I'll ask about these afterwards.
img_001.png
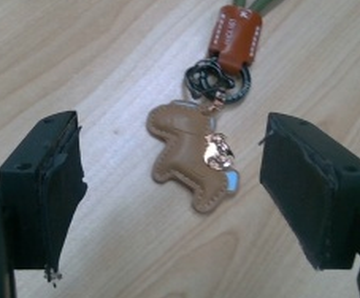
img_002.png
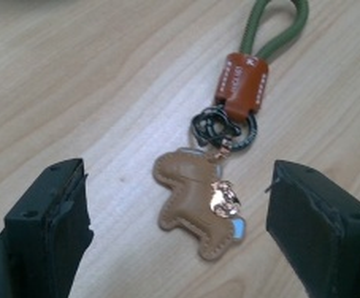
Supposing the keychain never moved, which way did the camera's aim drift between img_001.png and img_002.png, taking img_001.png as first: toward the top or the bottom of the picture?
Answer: The top.
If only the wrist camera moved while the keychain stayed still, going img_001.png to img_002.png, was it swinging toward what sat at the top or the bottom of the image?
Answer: The top.
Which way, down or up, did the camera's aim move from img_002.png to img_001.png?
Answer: Down.
